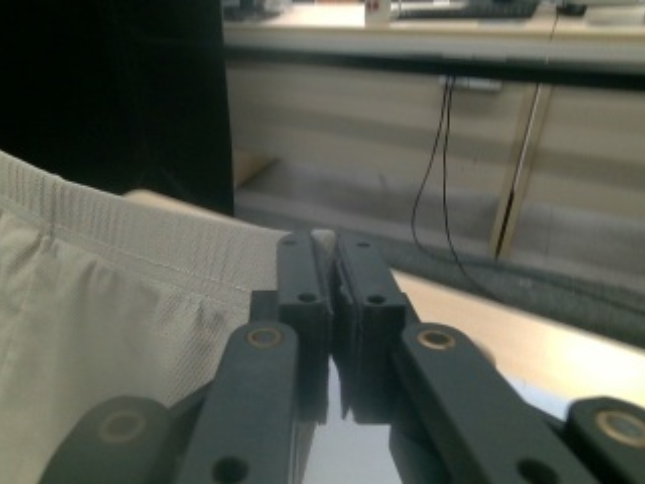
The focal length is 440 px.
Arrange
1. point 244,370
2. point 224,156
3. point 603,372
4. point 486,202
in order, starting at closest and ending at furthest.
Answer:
point 244,370, point 603,372, point 224,156, point 486,202

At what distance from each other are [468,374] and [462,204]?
1.892 meters

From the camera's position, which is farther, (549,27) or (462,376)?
(549,27)

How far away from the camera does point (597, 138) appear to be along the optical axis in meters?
1.269

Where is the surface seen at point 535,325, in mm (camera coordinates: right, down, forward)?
(201, 80, 434)

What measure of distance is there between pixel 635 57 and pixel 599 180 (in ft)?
1.162

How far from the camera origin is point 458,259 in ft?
5.162

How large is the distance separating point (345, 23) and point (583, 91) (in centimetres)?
69.1

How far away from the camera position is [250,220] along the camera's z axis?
1.823m

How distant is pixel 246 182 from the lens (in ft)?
6.876

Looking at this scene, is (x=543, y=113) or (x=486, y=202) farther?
(x=486, y=202)

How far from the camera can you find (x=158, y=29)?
1.243 metres

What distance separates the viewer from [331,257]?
110 millimetres

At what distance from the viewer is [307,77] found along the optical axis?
4.976 ft

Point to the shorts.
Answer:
(57,333)

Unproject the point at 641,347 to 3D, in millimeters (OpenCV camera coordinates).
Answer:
(854, 285, 1251)

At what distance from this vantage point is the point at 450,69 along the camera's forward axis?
939 mm

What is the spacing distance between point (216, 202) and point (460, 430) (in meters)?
1.520
